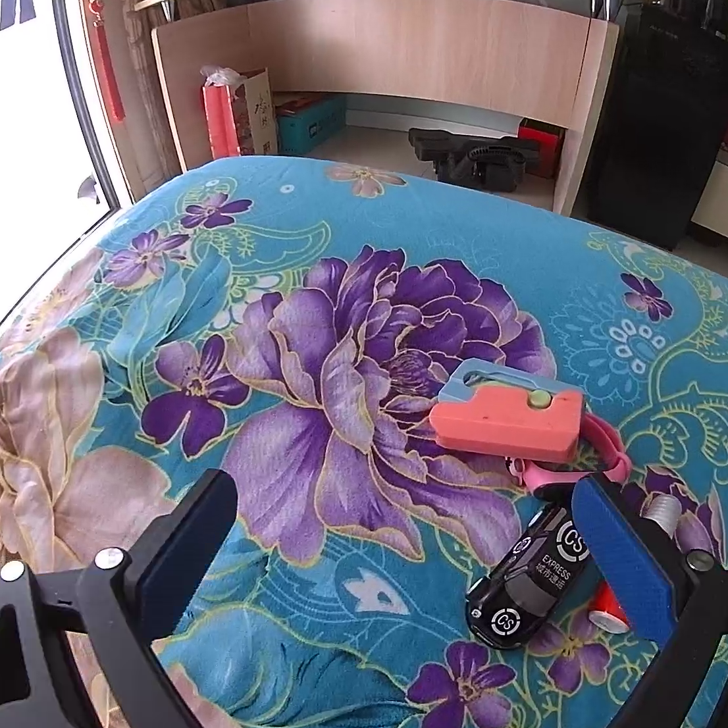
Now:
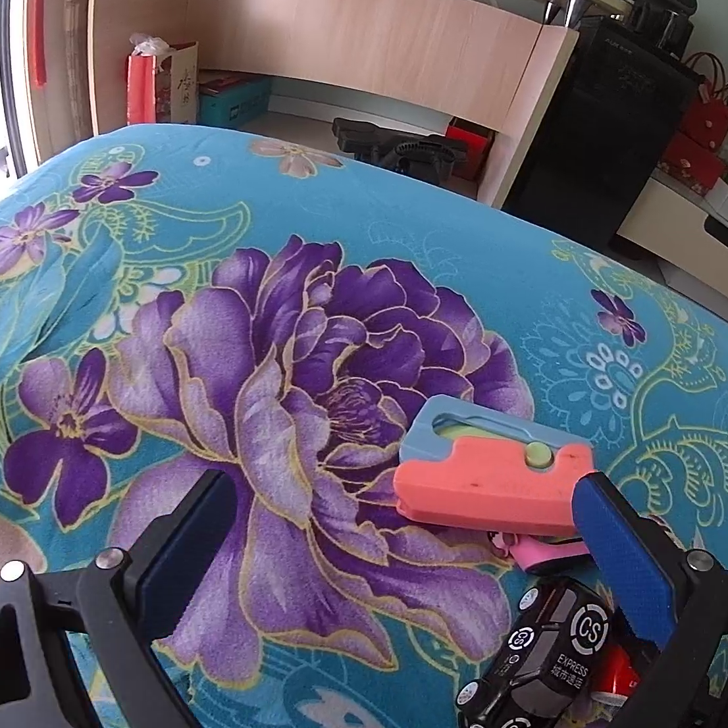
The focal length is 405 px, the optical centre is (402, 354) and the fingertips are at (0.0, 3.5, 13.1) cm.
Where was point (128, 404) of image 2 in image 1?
[242, 371]
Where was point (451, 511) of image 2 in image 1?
[469, 438]
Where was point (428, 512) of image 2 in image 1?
[453, 438]
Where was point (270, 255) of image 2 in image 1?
[348, 262]
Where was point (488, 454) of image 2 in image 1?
[500, 397]
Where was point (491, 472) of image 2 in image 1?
[500, 410]
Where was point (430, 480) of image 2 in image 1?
[455, 415]
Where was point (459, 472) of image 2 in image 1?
[476, 410]
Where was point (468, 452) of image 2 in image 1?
[485, 396]
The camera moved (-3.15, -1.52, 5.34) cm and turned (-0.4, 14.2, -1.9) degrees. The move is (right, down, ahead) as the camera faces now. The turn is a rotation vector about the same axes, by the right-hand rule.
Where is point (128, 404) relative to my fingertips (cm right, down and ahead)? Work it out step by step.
Match in image 1: (242, 371)
Lens distortion: too large to triangulate
Estimated depth ≈ 13.3 cm
Right of the camera ≈ -10.9 cm
Down from the camera ≈ 2.0 cm
Offset = (right, down, depth) - fingertips = (-10.9, 2.0, 13.3) - (0.0, 3.5, 13.1) = (-10.9, -1.5, 0.2) cm
Is that point where the fingertips would close? no
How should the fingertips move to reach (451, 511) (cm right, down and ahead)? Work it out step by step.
Match in image 1: (469, 438)
Lens distortion: small
With the camera's turn undone = (469, 438) rotated by (0.4, -14.2, 1.9) degrees = (365, 435)
Parallax in x = 365 - 451 = -86 px
Pixels from centre = 365 - 402 = -37 px
Depth = (focal length · move right - pixels from centre · move ahead) / parallax = (405 · (-3.15) - (-37) · 5.34) / (-86) = (-1275.75 - (-197.58)) / (-86) = -1078.17 / (-86) = 12.5 cm
Right of the camera ≈ 1.6 cm
Down from the camera ≈ 5.2 cm
Offset = (right, down, depth) - fingertips = (1.6, 5.2, 12.5) - (0.0, 3.5, 13.1) = (1.6, 1.7, -0.6) cm
Is that point where the fingertips would close? maybe
